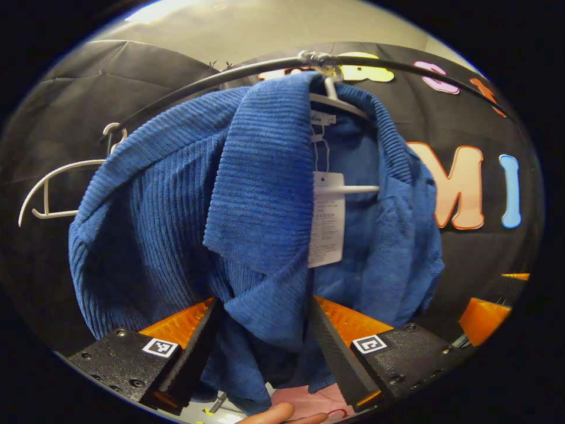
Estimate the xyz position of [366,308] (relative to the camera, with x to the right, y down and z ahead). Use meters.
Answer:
(0.087, 0.108, 0.153)

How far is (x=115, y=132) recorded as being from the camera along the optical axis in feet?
0.688

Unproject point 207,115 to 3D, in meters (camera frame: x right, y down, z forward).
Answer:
(-0.043, -0.066, 0.091)

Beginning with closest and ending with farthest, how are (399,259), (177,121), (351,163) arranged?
(177,121)
(399,259)
(351,163)

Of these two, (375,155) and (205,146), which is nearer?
(205,146)

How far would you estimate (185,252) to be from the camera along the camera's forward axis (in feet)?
0.326

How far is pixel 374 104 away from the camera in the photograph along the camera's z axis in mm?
138

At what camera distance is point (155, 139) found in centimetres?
8.4

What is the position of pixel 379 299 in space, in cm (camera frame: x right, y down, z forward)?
(9.7, 9.4, 14.7)

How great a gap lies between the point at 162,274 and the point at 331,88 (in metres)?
0.231

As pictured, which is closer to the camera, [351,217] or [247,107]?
[247,107]

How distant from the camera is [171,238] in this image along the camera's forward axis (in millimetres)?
92

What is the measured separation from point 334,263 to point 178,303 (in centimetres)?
14.5

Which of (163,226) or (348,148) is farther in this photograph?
(348,148)

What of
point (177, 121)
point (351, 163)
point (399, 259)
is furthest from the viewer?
point (351, 163)

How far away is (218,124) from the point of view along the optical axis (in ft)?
0.308

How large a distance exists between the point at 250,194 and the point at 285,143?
0.113 ft

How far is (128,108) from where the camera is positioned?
349 millimetres

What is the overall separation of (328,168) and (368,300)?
15.0 cm

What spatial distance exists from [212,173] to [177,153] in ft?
0.081

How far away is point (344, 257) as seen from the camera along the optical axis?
0.178m

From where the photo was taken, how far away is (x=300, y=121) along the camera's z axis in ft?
0.295

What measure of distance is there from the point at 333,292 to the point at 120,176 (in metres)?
0.209
